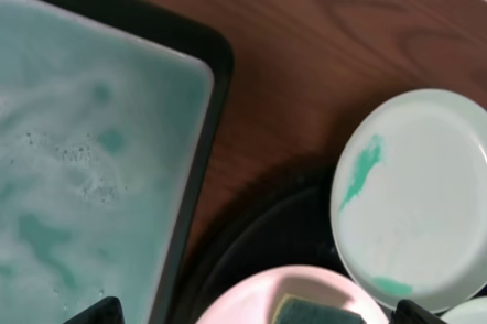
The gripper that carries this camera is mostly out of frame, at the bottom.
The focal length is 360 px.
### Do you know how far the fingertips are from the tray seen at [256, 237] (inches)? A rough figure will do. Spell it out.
seven inches

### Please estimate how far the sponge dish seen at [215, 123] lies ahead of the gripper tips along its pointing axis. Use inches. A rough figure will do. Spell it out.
eight inches

